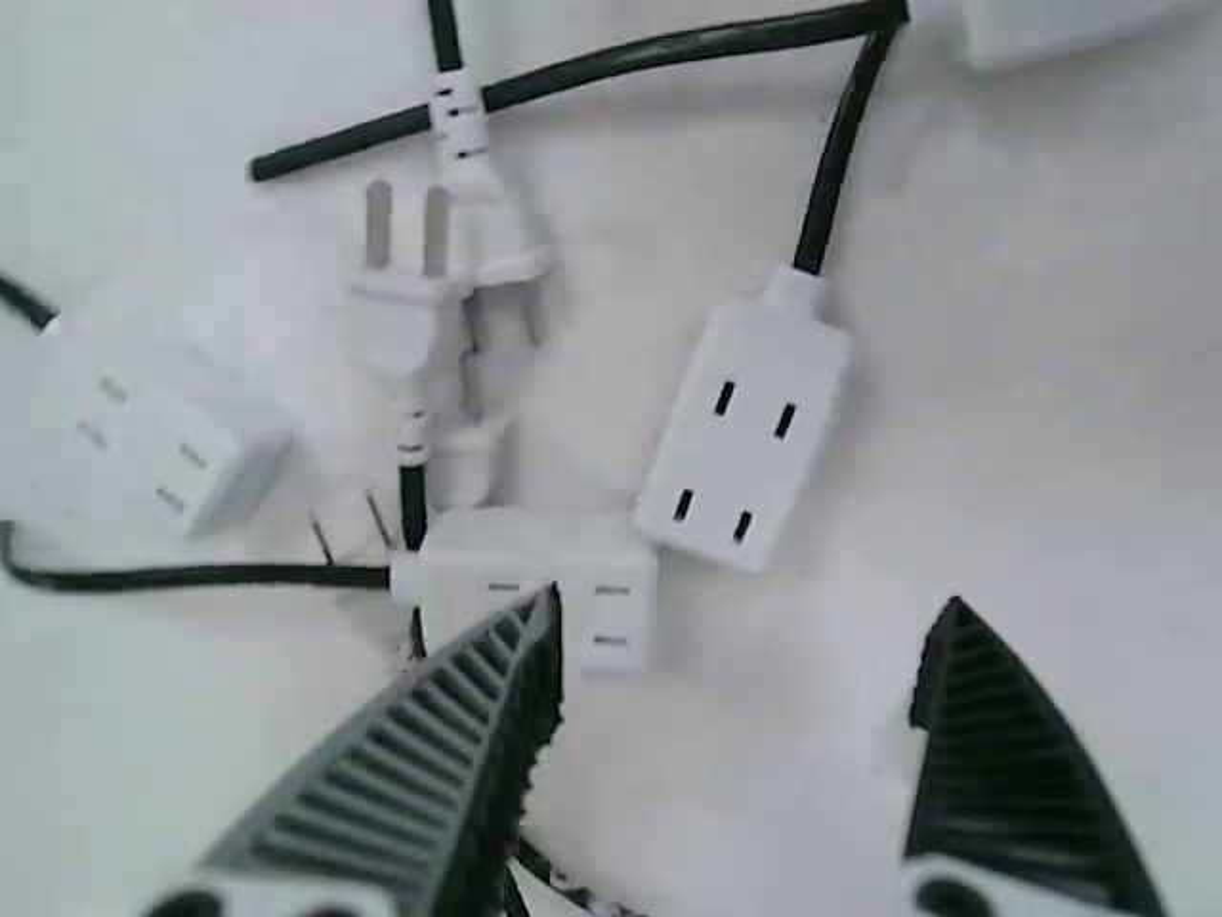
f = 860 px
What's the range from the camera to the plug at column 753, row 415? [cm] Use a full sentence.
The plug at column 753, row 415 lies at roughly 17.6 cm from the camera.

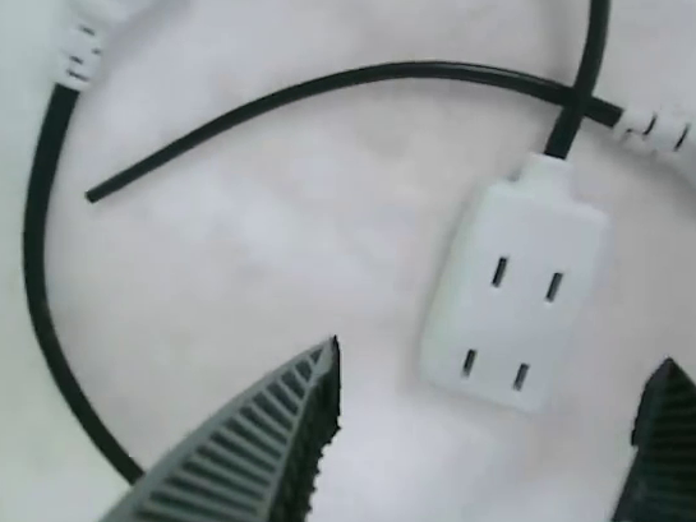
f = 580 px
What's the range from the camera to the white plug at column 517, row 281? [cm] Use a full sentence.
The white plug at column 517, row 281 lies at roughly 14.1 cm from the camera.

